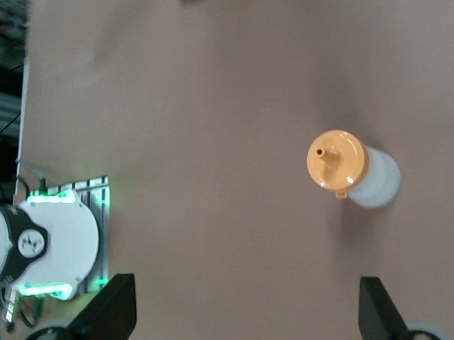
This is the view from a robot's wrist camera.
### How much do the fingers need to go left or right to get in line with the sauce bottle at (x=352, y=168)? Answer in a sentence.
The TCP must translate sideways to align with the sauce bottle at (x=352, y=168), by 7.8 cm right.

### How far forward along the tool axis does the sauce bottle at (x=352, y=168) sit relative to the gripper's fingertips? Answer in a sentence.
Along the gripper's pointing direction, the sauce bottle at (x=352, y=168) lies ahead of the fingertips by 16.7 cm.

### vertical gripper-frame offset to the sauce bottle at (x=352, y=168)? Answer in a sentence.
In the gripper's own frame, the sauce bottle at (x=352, y=168)'s up/down displacement from the approach line is 2.1 cm up.

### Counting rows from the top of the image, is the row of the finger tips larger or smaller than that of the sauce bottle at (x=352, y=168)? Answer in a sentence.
The row number is larger for the finger tips.

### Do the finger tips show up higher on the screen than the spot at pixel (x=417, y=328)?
Yes.

